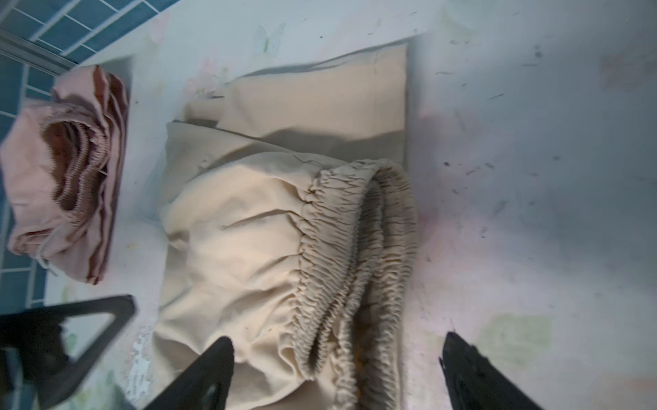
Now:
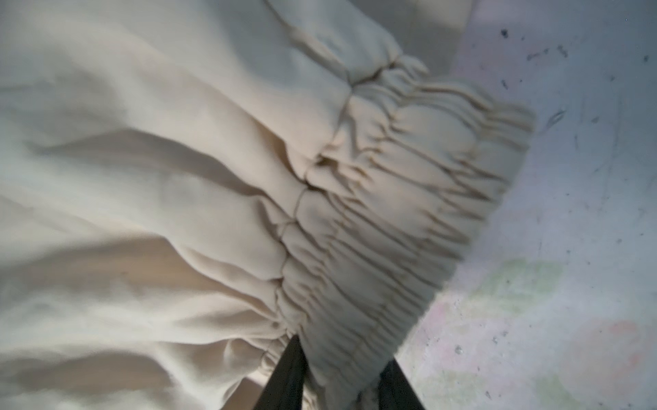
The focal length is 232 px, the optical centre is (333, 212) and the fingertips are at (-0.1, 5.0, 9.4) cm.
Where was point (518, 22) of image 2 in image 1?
[453, 156]
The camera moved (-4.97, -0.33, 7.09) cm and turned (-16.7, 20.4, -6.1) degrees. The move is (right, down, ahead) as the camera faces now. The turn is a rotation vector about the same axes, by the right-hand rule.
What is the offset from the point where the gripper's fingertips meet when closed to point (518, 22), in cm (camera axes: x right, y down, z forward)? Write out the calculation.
Same point in image 1: (453, 156)
Lens distortion: small
With the camera's turn undone = (453, 156) rotated by (16.7, -20.4, 6.1) degrees = (377, 97)
Parallax in x = 377 - 518 = -141 px
Pixels from centre = 377 - 333 = 44 px
Depth = (focal length * move right - pixels from centre * move ahead) / parallax = (232 * (-4.97) - 44 * 7.09) / (-141) = (-1153.04 - 311.96) / (-141) = -1465 / (-141) = 10.4 cm
Right of the camera ~ 8.3 cm
Down from the camera ~ -8.0 cm
Offset = (right, down, depth) - fingertips = (8.3, -8.0, 10.4) - (-0.1, 5.0, 9.4) = (8.4, -13.0, 1.0) cm
Is that point where the fingertips would close? no
